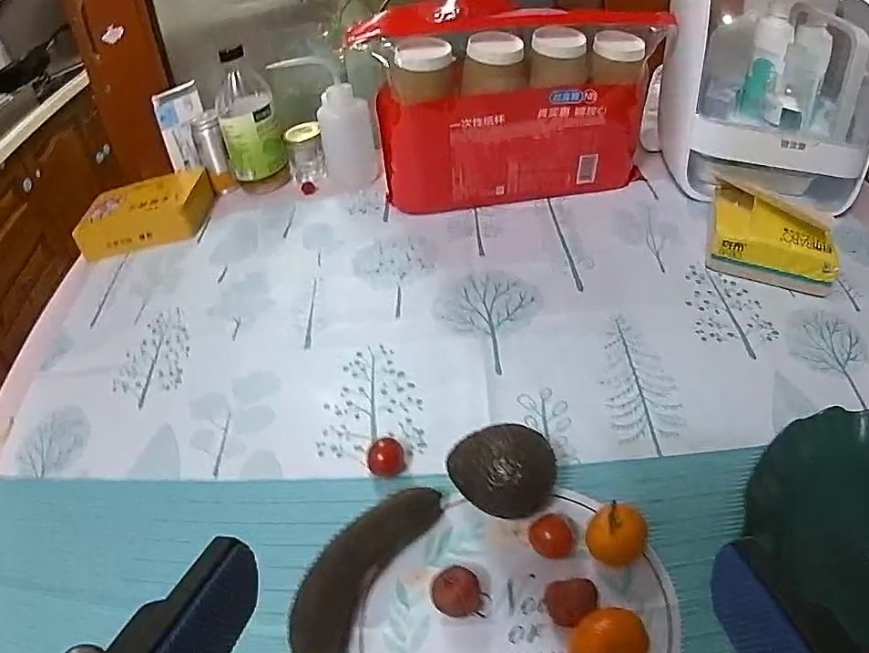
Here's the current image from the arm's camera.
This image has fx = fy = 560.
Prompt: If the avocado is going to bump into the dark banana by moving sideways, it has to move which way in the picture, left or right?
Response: Left.

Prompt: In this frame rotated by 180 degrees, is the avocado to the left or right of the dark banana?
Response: Left.

